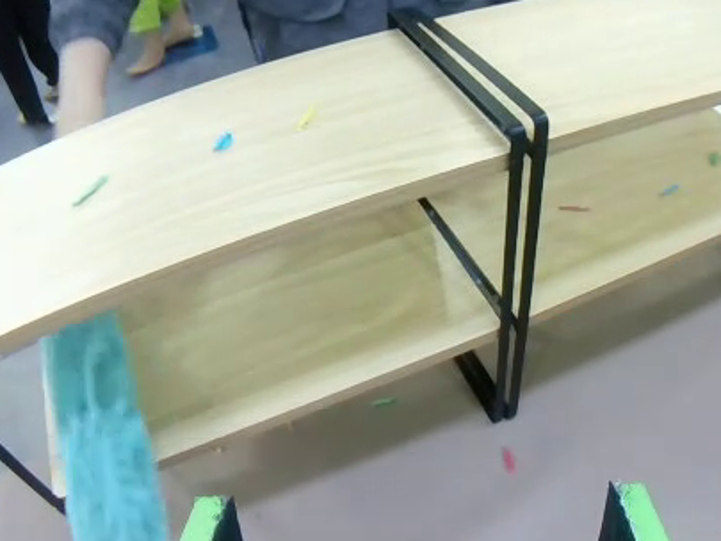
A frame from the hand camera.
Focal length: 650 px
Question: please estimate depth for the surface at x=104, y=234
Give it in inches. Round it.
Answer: 15 inches

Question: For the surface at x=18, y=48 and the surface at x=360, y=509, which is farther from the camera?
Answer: The surface at x=18, y=48

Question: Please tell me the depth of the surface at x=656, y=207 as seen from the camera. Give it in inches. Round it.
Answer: 23 inches

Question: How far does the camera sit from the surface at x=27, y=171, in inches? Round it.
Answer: 18 inches

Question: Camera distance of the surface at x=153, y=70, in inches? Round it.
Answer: 111 inches

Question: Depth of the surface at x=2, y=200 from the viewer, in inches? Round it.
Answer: 17 inches

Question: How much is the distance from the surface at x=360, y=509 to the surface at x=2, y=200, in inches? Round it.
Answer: 17 inches

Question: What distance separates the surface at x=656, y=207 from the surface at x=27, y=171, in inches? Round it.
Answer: 22 inches

